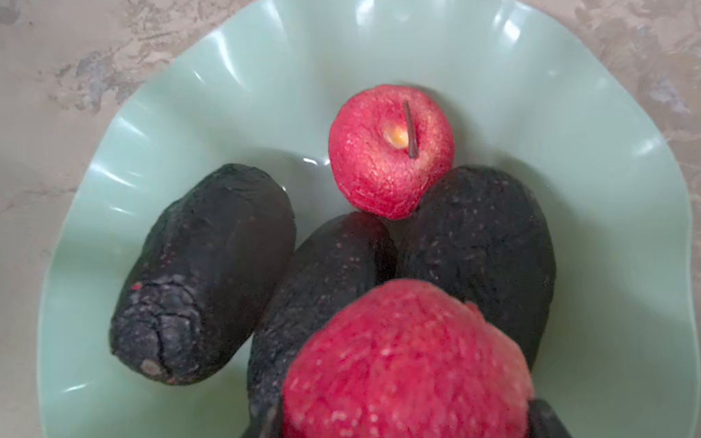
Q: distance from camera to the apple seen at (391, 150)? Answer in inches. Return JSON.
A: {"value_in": 7.4}
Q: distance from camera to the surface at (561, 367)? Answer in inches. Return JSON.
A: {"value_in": 6.5}
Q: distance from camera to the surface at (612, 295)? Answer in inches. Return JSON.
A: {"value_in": 5.9}
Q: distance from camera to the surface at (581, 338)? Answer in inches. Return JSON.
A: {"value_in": 6.4}
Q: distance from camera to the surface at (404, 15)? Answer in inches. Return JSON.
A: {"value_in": 7.9}
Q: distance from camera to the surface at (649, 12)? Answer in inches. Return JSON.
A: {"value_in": 9.0}
